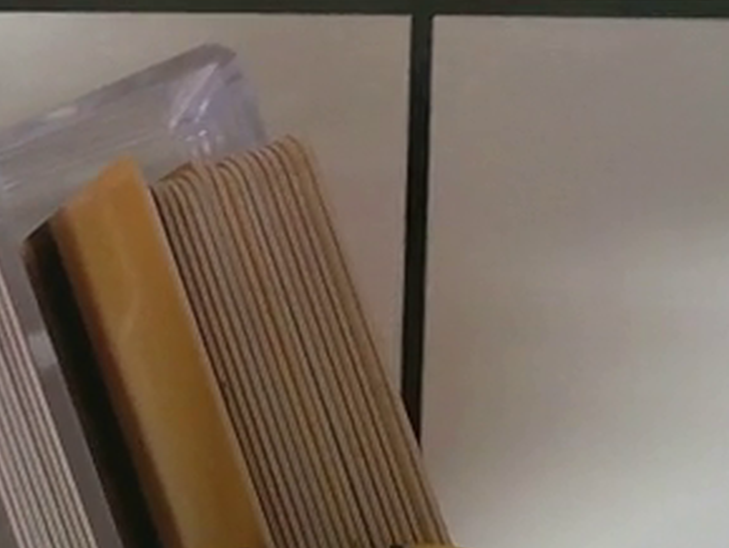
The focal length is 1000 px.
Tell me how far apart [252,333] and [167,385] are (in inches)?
0.40

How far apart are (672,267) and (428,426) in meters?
0.049

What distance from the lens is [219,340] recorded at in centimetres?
10.1

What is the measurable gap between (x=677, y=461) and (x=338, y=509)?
8.8 centimetres

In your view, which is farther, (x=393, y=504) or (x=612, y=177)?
(x=612, y=177)

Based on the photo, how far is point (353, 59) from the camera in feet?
0.551

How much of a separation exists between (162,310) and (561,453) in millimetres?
93

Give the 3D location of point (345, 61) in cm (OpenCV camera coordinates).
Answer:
(-0.3, -3.6, 16.8)

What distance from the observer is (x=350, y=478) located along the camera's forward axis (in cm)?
10.3

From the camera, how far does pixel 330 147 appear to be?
6.64 inches

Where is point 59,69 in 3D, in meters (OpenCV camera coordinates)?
(-0.053, -0.036, 0.169)

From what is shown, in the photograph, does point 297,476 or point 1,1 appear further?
point 1,1

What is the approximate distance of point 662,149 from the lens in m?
0.168

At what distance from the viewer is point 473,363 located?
0.171 m

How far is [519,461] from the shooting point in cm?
17.1

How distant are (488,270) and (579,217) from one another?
17 mm

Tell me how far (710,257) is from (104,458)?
0.106m

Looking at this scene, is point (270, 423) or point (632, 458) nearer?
point (270, 423)

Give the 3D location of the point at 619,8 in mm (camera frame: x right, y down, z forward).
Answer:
(42, -44, 166)

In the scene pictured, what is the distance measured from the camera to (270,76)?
0.552 feet

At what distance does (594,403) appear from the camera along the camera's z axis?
0.560 ft
